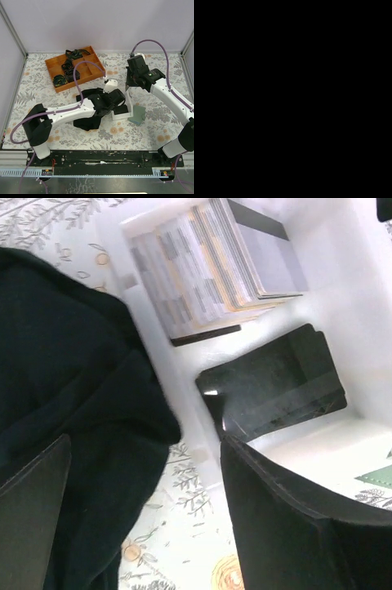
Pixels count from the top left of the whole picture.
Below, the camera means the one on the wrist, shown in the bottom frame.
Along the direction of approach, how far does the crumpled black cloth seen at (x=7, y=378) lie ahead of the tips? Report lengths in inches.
I'd say 1.5 in.

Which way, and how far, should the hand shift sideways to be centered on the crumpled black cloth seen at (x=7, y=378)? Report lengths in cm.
Roughly 7.0 cm left.

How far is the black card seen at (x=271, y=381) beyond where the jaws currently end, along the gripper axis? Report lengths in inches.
Looks like 3.1 in.

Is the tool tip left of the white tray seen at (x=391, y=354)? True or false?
true

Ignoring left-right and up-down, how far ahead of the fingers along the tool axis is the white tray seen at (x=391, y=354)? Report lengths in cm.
Approximately 4.9 cm.

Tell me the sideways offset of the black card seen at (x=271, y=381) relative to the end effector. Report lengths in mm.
It comes to 84 mm right.

